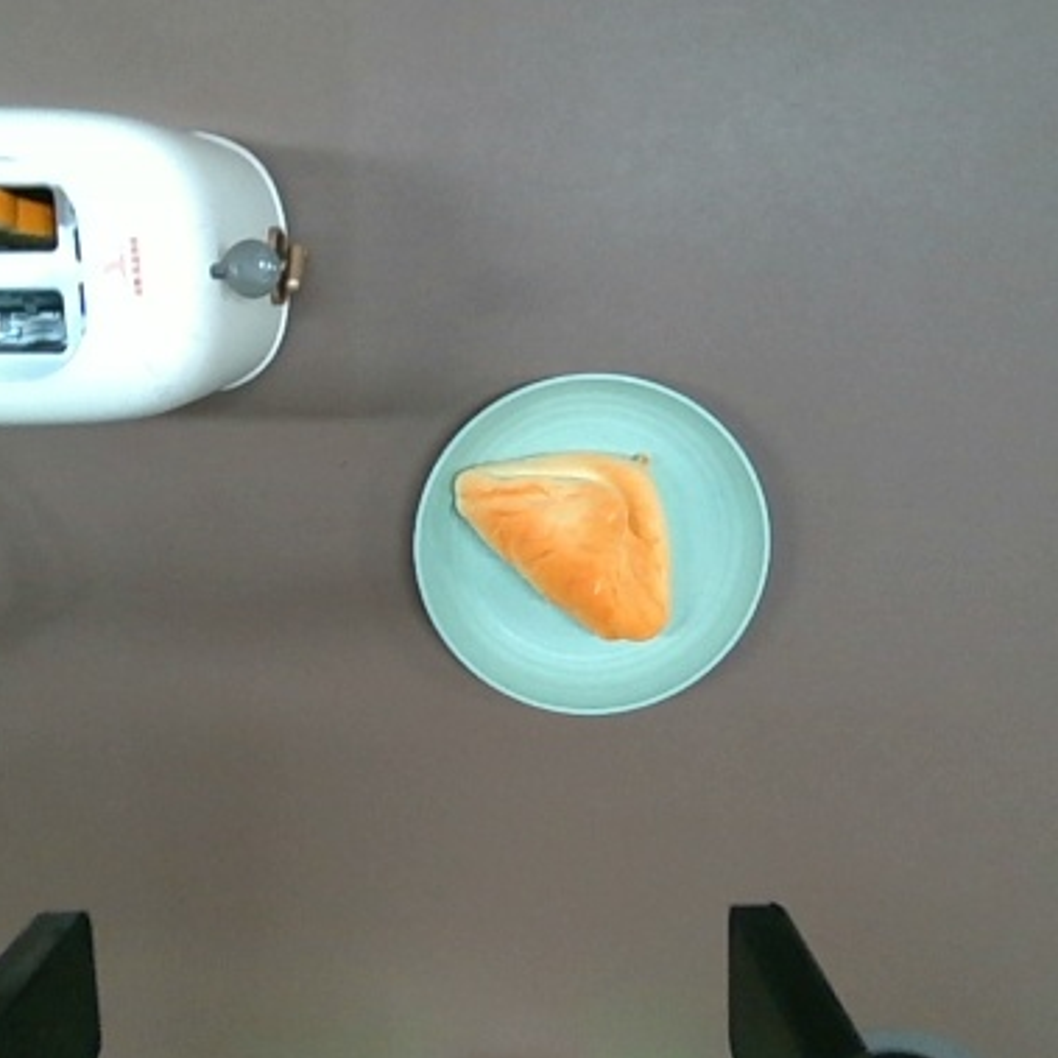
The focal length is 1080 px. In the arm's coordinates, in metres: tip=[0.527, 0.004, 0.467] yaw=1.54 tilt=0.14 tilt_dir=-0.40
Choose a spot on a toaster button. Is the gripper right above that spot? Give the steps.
Toaster button: at (249, 269)
Going straight down, the gripper lands at: (515, 415)
Error right in the image: about -0.106 m
Error up in the image: about 0.085 m
Image right, in the arm's axes = (cos(yaw), sin(yaw)) = (cos(1.54), sin(1.54)) = (0.031, 1.000)
Image up, in the arm's axes = (-sin(yaw), cos(yaw)) = (-1.000, 0.031)
Move = error right * image right + error up * image up = -0.106 * (0.031, 1.000) + 0.085 * (-1.000, 0.031) = (-0.088, -0.103) m
Goal = tip + move = (0.527, 0.004) + (-0.088, -0.103) = (0.439, -0.099) m
Distance to move = sqrt((-0.088)^2 + (-0.103)^2) = 0.135 m
Lined up (within 0.02 m)? 0.135 >= 0.02, so no
